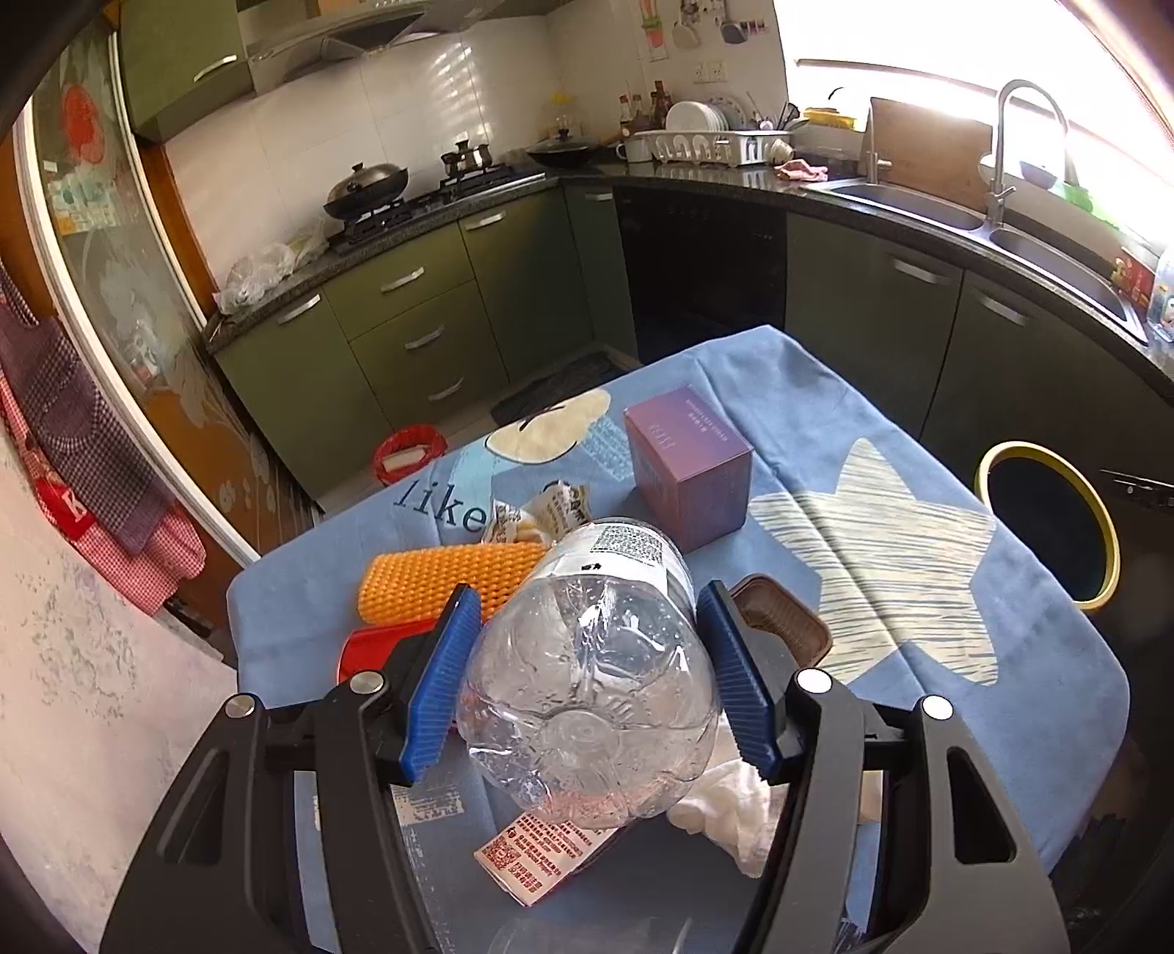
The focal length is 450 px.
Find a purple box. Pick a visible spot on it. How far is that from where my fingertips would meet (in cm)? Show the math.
Where the fingertips would meet: pixel (582, 602), depth ≈ 13.1 cm
Purple box: pixel (690, 466), depth ≈ 25.5 cm
Ahead = object depth - fingertip depth = 25.5 - 13.1 = 12.4 cm
Right of the fingertips ≈ 6.2 cm
Down from the fingertips ≈ -4.5 cm
Straight-line distance = sqrt(ahead^2 + right^2 + down^2) = sqrt(12.4^2 + 6.2^2 + (-4.5)^2) = 14.6 cm
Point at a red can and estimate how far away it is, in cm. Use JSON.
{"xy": [374, 649], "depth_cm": 22.8}
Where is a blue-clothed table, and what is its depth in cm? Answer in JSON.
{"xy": [916, 660], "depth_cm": 20.9}
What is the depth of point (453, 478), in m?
0.37
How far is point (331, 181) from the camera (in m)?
1.23
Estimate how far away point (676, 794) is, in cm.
8.3
